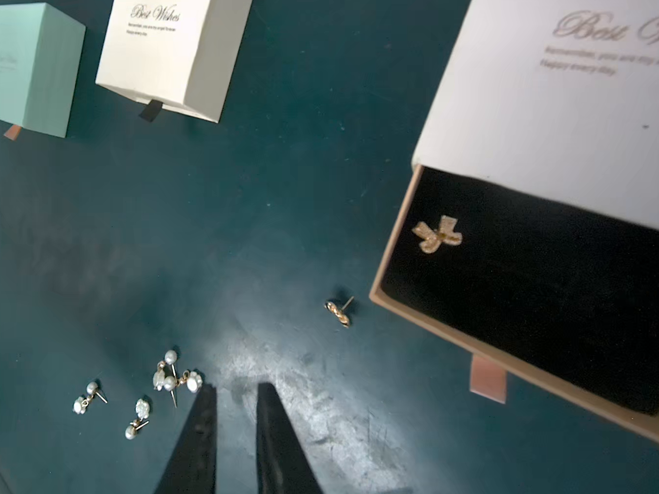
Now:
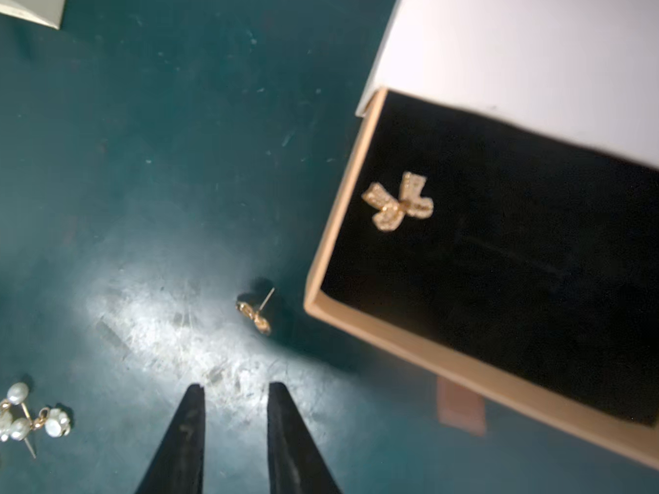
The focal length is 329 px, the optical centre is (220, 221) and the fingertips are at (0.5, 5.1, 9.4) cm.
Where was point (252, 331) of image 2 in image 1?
[336, 325]
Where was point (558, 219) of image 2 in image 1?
[561, 252]
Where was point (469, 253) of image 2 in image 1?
[492, 271]
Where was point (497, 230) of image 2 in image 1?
[512, 257]
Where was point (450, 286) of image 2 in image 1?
[477, 293]
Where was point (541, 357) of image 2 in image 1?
[552, 351]
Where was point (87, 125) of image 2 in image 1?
[229, 181]
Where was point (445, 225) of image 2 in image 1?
[472, 251]
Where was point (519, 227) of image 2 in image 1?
[530, 256]
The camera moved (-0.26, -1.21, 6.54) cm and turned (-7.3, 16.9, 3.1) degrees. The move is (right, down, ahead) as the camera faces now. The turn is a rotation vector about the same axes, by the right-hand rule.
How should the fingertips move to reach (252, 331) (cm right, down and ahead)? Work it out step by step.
Match in image 1: (336, 325)
Lens distortion: small
With the camera's turn undone = (336, 325) rotated by (7.3, -16.9, -3.1) degrees = (236, 272)
Shift in y = 272 - 331 = -59 px
Pixels from centre = 272 - 221 = 51 px
Depth = (focal length * move down - pixels from centre * move ahead) / shift = (329 * (-1.21) - 51 * 6.54) / (-59) = (-398.09 - 333.54) / (-59) = -731.63 / (-59) = 12.4 cm
Right of the camera ~ 1.2 cm
Down from the camera ~ 3.9 cm
From the fingertips = (right, down, depth) - fingertips = (1.2, 3.9, 12.4) - (0.5, 5.1, 9.4) = (0.7, -1.2, 3.0) cm
Between the fingers? no
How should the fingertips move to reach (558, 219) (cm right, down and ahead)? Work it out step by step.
Match in image 1: (561, 252)
Lens distortion: small
With the camera's turn undone = (561, 252) rotated by (7.3, -16.9, -3.1) degrees = (403, 195)
Shift in x = 403 - 558 = -155 px
Pixels from centre = 403 - 220 = 183 px
Depth = (focal length * move right - pixels from centre * move ahead) / shift = (329 * (-0.26) - 183 * 6.54) / (-155) = (-85.54 - 1196.82) / (-155) = -1282.36 / (-155) = 8.3 cm
Right of the camera = (x - centre x) * depth / focal length = (558 - 220) * 8.3 / 329 = 8.5 cm
Down from the camera = (y - centre y) * depth / focal length = (219 - 221) * 8.3 / 329 = -0.1 cm
From the fingertips = (right, down, depth) - fingertips = (8.5, -0.1, 8.3) - (0.5, 5.1, 9.4) = (8.0, -5.2, -1.1) cm
Between the fingers? no
